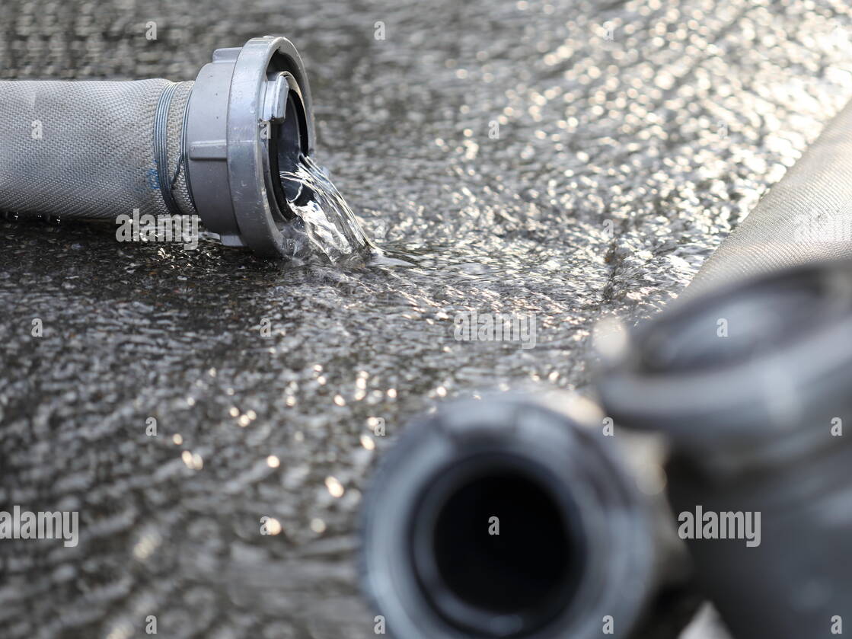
Distance of the metal hose coupling located at (515, 533) from the lens? A rough figure will do.
Answer:
Somewhere near 19 inches.
Distance of the spot at (441, 485) from the lens? A rough figure will do.
Answer:
Somewhere near 19 inches.
Distance of the spot at (137, 606) from the lens? A rough figure will do.
Answer:
Somewhere near 22 inches.
Distance of the spot at (761, 610) from the lens? A rough figure will do.
Answer:
Somewhere near 19 inches.
Distance of the spot at (166, 496) from the lens? A rough figure will do.
Answer:
Somewhere near 24 inches.
Quick check: how far is the spot at (137, 606) from the metal hose coupling located at (515, 533)? A rough figure will do.
Answer:
My estimate is 7 inches.
how far away is the spot at (441, 485) from the spot at (166, 496)
A rough figure will do.
Answer:
I get 7 inches.
